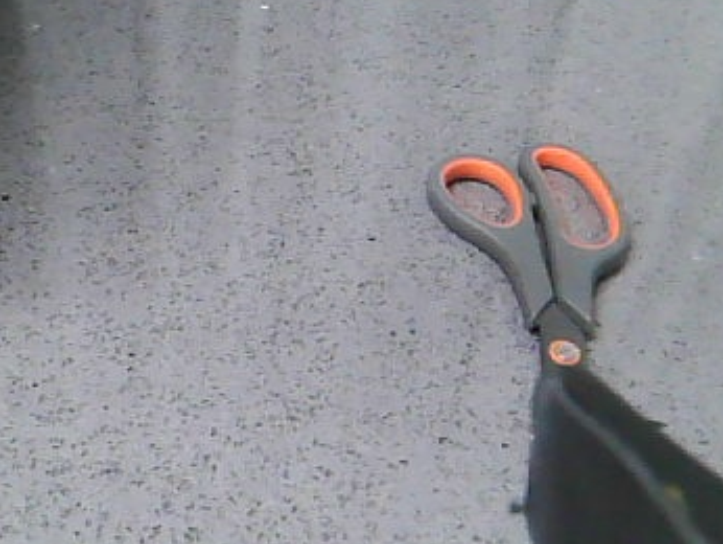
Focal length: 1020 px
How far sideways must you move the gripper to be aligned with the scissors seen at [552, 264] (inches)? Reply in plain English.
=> From here, 4 inches right.
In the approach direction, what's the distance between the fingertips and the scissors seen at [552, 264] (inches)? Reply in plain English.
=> About 10 inches along the axis.
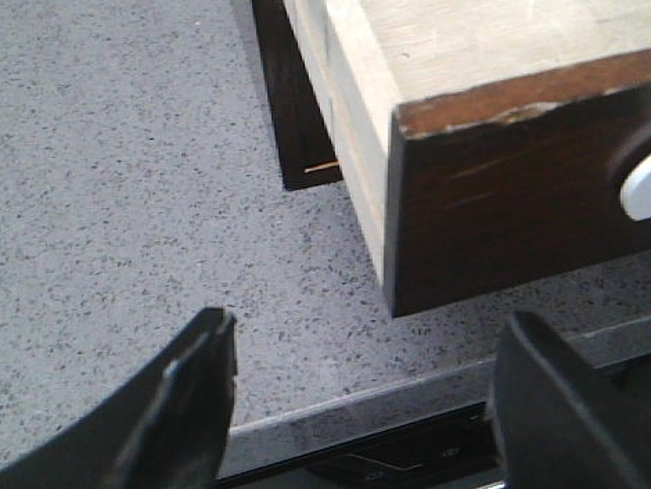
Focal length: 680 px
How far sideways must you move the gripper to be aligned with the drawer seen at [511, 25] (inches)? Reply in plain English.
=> From here, 2 inches right.
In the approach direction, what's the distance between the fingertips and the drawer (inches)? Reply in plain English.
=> About 7 inches along the axis.
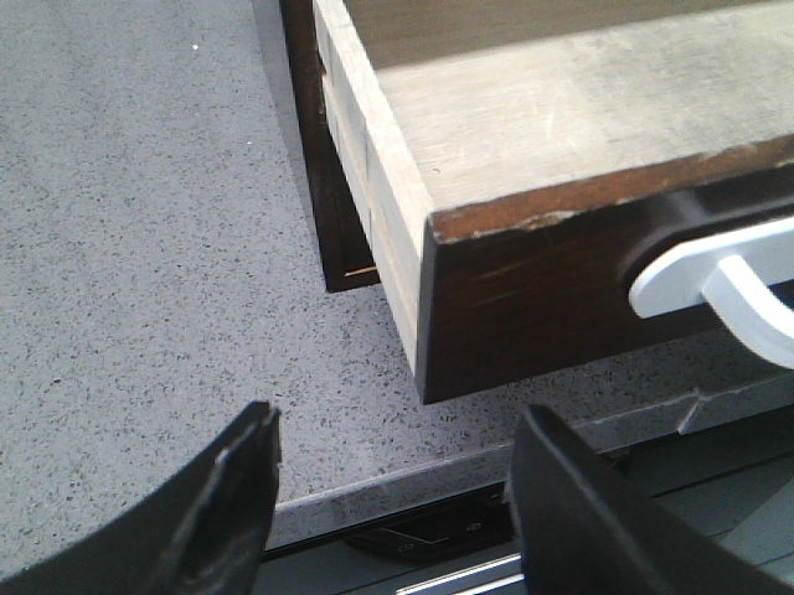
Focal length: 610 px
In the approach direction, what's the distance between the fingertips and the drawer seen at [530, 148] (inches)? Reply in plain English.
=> About 7 inches along the axis.
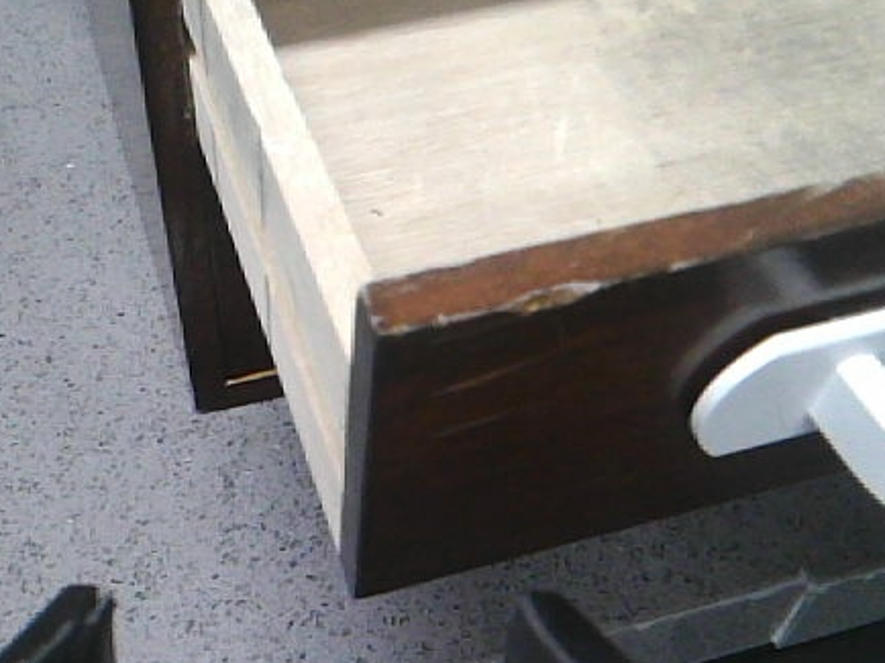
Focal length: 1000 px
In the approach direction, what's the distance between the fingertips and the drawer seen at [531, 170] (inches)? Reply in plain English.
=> About 7 inches along the axis.
